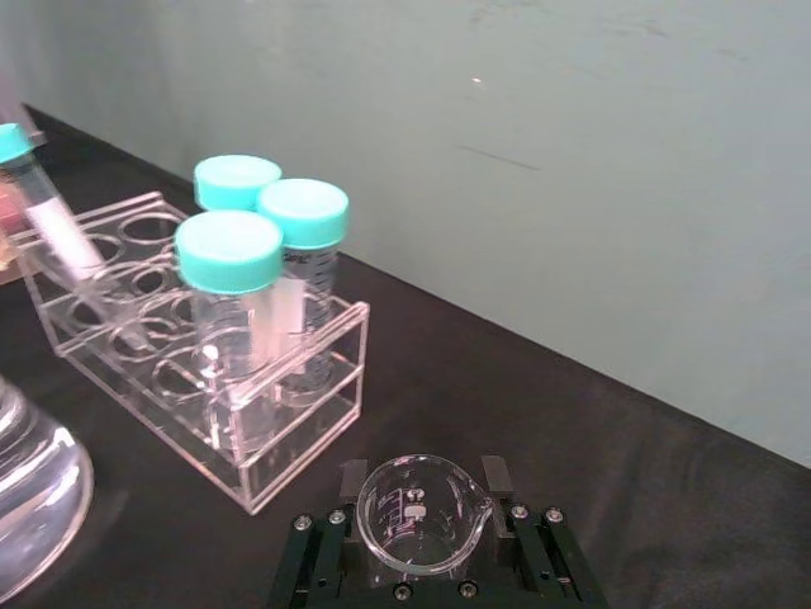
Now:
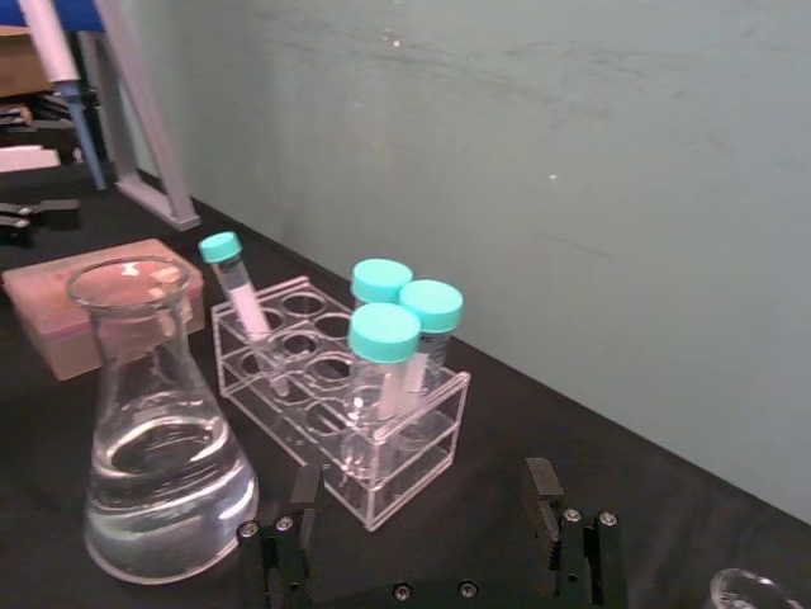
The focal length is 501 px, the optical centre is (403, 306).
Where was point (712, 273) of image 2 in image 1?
[646, 182]
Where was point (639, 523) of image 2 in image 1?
[582, 465]
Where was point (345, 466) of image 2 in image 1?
[208, 437]
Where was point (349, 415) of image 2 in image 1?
[201, 371]
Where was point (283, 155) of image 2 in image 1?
[170, 68]
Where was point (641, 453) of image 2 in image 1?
[582, 383]
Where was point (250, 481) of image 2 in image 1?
[73, 469]
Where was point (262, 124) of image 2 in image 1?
[140, 30]
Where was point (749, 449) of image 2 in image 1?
[678, 364]
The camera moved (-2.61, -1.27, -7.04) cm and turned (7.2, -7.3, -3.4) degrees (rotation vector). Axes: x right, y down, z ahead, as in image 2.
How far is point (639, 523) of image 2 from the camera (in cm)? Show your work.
In image 1: (582, 465)
Lens distortion: small
With the camera's turn undone = (582, 465) rotated by (-7.2, 7.3, 3.4) degrees = (657, 563)
Disparity in y = 563 - 523 = 40 px
Pixels from centre = 563 - 306 = 257 px
Depth = (focal length · move down - pixels from centre · move ahead) / disparity = (501 · (-1.27) - 257 · (-7.04)) / 40 = (-636.27 - (-1809.28)) / 40 = 1173.01 / 40 = 29.3 cm
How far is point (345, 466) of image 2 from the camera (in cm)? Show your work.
In image 1: (208, 437)
Lens distortion: small
With the camera's turn undone = (208, 437) rotated by (-7.2, 7.3, 3.4) degrees = (263, 490)
Disparity in x = 263 - 345 = -82 px
Pixels from centre = 263 - 403 = -140 px
Depth = (focal length · move right - pixels from centre · move ahead) / disparity = (501 · (-2.61) - (-140) · (-7.04)) / (-82) = (-1307.61 - 985.6) / (-82) = -2293.21 / (-82) = 28.0 cm
